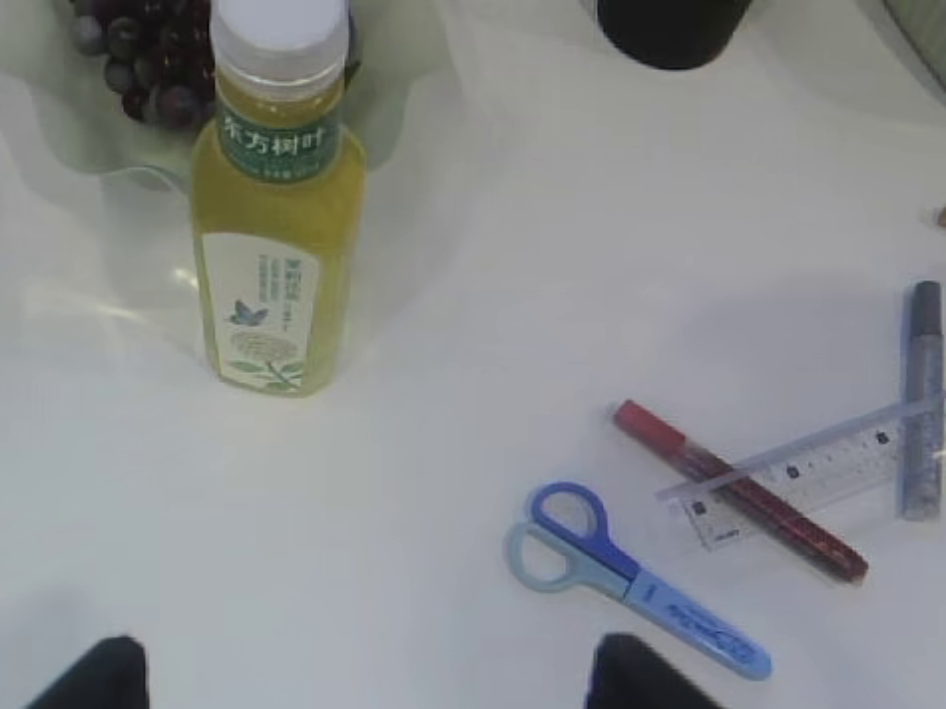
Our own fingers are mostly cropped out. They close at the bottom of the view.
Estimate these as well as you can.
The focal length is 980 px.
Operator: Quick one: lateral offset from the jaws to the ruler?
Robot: From here, 0.213 m to the right.
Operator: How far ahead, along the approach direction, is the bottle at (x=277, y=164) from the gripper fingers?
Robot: Roughly 0.227 m ahead of the tips.
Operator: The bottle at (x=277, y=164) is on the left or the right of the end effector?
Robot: Left, as far as I can tell.
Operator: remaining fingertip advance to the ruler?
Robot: About 0.323 m, forward only.
